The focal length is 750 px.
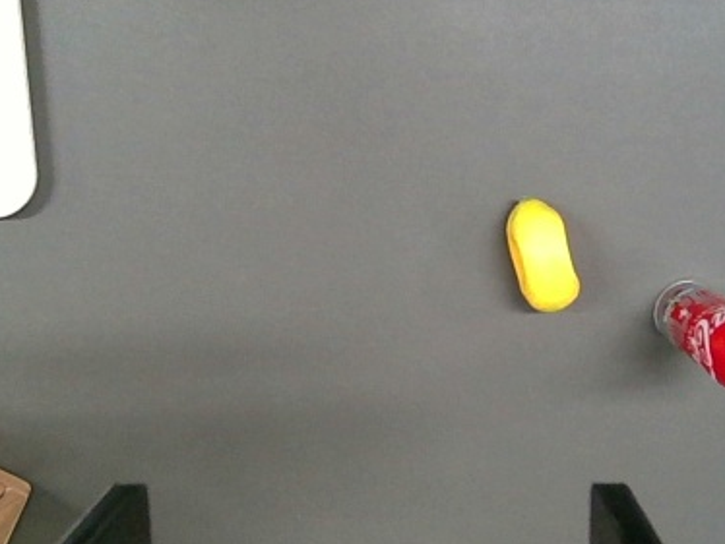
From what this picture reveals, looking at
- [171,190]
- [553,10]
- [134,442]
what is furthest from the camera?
[134,442]

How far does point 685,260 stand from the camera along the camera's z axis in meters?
0.577

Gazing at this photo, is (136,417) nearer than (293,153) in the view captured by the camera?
No

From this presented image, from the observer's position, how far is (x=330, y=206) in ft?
1.900

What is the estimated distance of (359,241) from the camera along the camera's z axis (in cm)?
58.4

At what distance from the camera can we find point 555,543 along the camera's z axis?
0.626m

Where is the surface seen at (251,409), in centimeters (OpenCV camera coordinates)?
(-8.9, 11.0, 61.3)

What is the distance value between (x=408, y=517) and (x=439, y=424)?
0.085 metres

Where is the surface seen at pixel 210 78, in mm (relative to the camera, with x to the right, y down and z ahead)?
(-114, -146, 564)

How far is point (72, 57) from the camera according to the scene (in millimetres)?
565

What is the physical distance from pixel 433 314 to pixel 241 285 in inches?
6.00

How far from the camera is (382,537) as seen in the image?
2.067 ft

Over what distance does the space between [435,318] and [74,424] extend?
303mm

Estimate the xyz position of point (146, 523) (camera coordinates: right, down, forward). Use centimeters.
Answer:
(-4.1, 4.8, 14.7)

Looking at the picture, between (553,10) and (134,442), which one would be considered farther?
(134,442)

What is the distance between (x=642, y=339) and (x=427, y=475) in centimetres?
20.7

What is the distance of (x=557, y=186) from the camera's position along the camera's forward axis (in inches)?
22.44

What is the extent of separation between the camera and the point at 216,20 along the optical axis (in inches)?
21.87

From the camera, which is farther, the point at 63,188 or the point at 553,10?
the point at 63,188

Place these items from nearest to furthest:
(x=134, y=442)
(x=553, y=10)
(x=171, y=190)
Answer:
(x=553, y=10) < (x=171, y=190) < (x=134, y=442)

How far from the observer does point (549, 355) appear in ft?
1.954

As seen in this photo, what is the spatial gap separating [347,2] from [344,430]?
0.335 m

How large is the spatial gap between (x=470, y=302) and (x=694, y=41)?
264 mm
